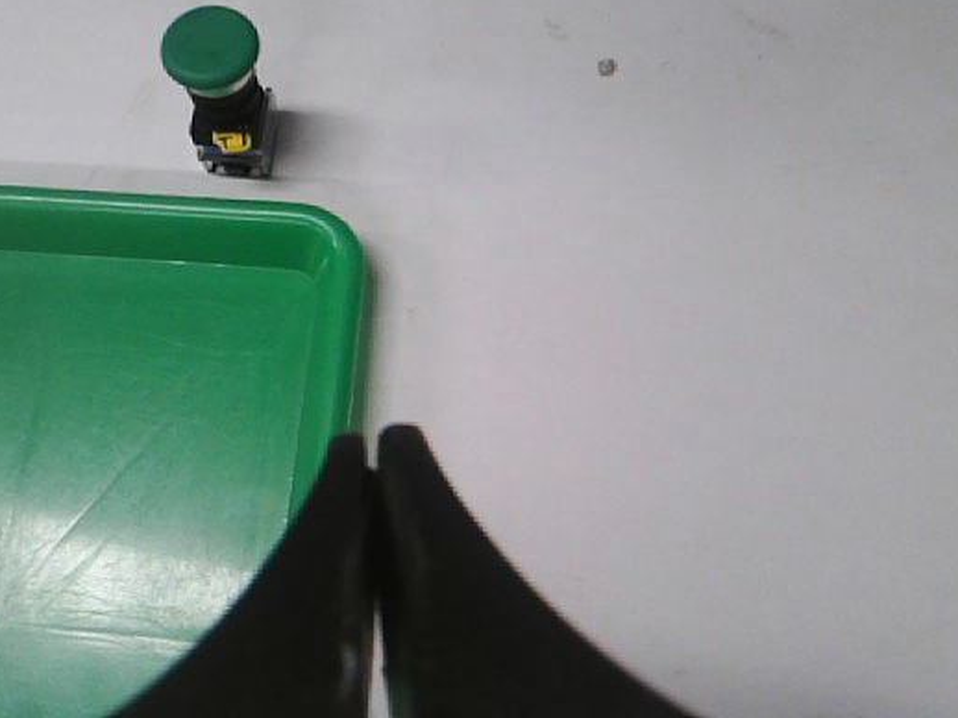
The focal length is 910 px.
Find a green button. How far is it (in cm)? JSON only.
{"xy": [211, 43], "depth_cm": 34.9}
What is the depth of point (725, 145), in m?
0.411
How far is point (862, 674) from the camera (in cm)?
31.8
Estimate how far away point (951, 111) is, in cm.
41.4
